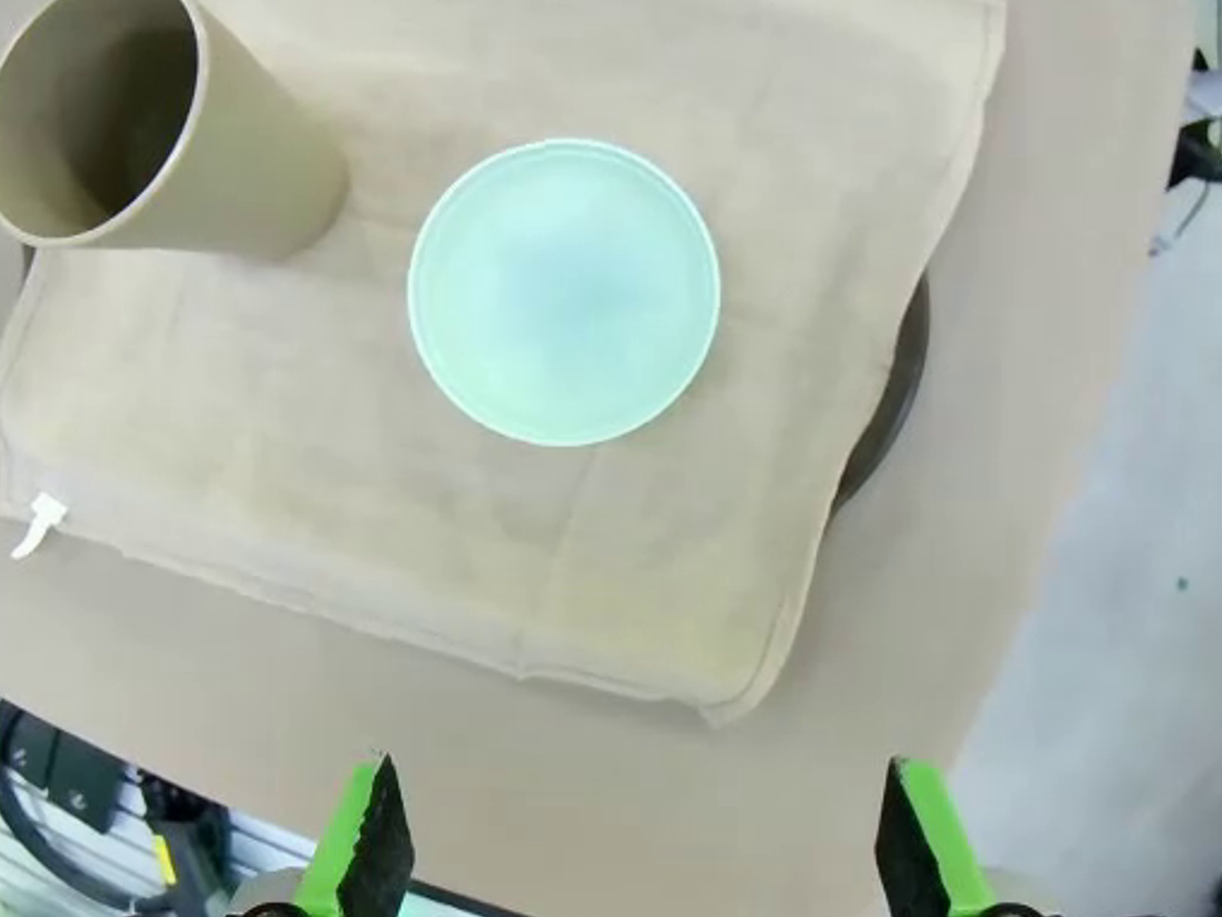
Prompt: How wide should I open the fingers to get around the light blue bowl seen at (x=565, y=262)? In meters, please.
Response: 0.114 m

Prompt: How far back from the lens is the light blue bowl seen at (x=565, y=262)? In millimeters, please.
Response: 336 mm

